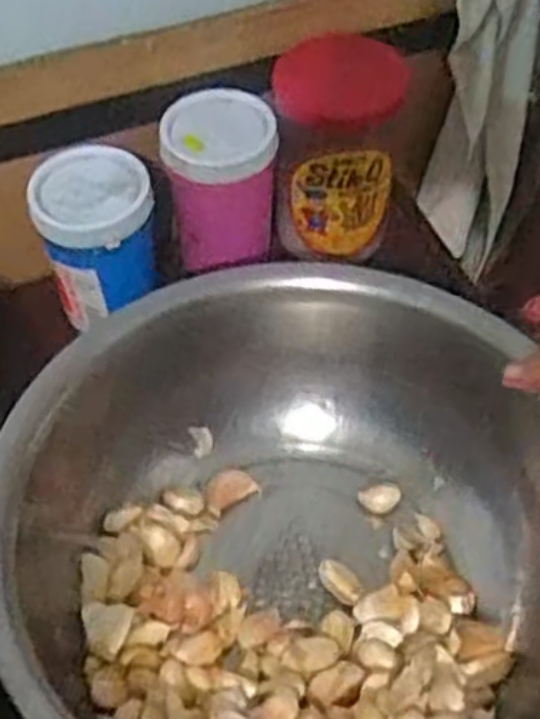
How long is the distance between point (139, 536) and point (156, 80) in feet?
1.144

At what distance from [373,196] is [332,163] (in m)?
0.058

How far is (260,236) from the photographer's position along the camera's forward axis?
0.809 m

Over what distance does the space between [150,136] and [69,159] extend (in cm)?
7.7

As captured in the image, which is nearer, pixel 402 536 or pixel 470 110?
pixel 402 536

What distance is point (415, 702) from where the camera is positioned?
557 mm

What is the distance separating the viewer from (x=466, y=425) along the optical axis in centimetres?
67.1

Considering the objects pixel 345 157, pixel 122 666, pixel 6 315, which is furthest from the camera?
pixel 6 315

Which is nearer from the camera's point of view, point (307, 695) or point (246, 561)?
point (307, 695)

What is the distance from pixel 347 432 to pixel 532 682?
0.699 feet

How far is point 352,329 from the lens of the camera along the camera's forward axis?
0.671 meters

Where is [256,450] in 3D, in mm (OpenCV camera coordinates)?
(-10, 68, 708)

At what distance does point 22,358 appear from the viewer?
852 millimetres

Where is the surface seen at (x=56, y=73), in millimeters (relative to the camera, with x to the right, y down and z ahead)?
(-160, -214, 722)

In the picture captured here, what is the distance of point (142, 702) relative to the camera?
1.851ft

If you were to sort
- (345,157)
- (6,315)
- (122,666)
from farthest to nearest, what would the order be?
(6,315)
(345,157)
(122,666)

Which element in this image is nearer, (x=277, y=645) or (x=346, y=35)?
(x=277, y=645)

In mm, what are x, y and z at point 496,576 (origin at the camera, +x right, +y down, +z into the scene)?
(154, 148, 651)

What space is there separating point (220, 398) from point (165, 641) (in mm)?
179

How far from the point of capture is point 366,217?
800mm

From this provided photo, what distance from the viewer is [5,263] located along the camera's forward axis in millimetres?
801

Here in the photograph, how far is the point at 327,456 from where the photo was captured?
0.709 m

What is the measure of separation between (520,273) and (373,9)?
1.703 feet
